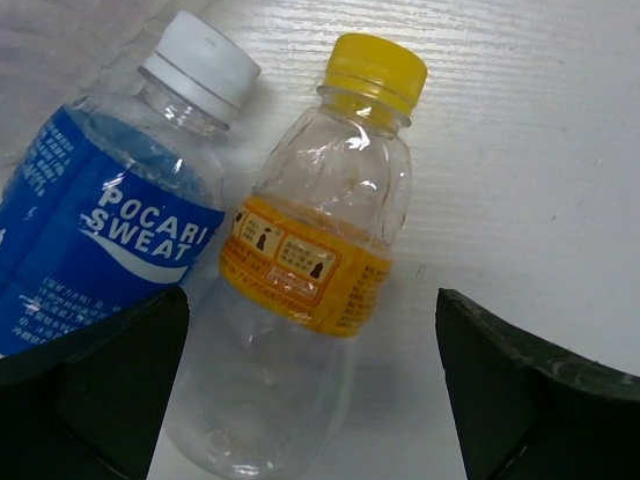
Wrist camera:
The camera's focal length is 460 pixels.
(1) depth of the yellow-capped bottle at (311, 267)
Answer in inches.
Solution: about 5.2 inches
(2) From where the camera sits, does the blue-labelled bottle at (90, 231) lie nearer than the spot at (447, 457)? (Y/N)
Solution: Y
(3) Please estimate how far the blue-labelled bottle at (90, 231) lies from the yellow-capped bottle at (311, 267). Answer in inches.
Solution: about 2.4 inches
